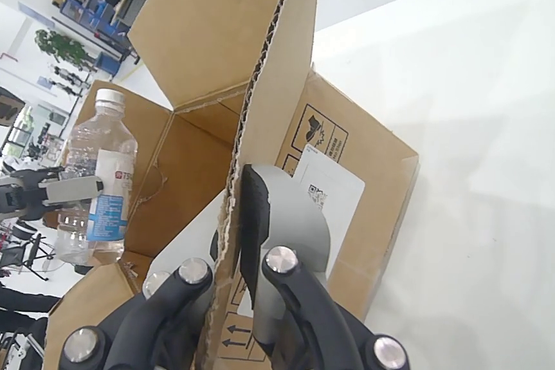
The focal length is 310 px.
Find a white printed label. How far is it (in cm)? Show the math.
Pixel: (114, 166)
Edge pixels: (104, 240), (117, 152)
Span in pixels = sqrt((117 - 104)**2 + (240 - 152)**2) = 89 px
Physical span ~ 9.0 cm
Distance from the camera = focal length * physical span / span in pixels = 310 * 9.0 / 89 = 31.3 cm
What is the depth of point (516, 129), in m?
0.254
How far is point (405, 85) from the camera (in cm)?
35.7
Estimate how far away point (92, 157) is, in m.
0.305
